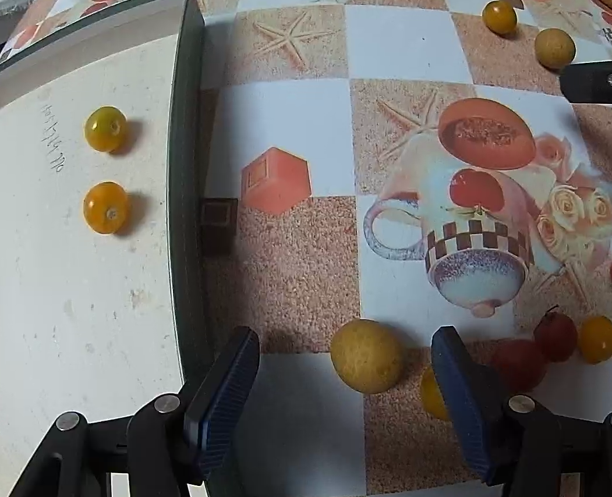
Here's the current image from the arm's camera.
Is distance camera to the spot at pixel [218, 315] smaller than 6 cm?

nope

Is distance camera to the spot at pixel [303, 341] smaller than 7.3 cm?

nope

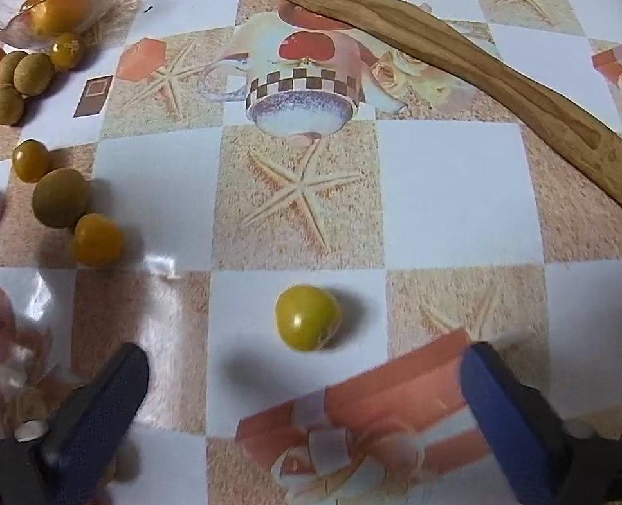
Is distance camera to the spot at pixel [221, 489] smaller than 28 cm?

yep

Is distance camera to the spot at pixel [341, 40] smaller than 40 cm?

yep

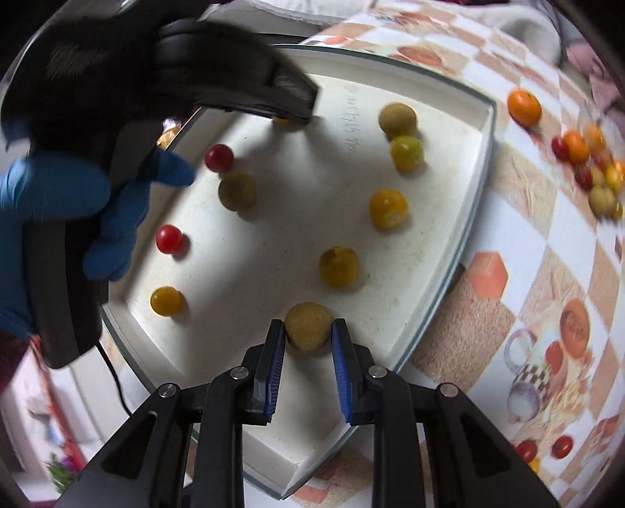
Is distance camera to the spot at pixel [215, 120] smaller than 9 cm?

nope

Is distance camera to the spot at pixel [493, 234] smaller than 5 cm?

nope

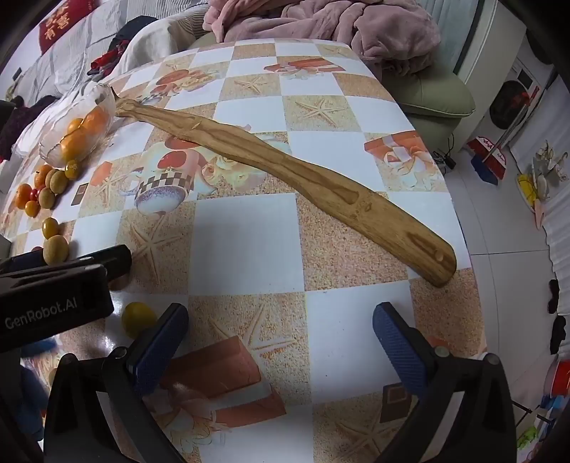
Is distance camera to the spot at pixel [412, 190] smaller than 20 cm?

yep

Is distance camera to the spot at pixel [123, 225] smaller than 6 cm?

nope

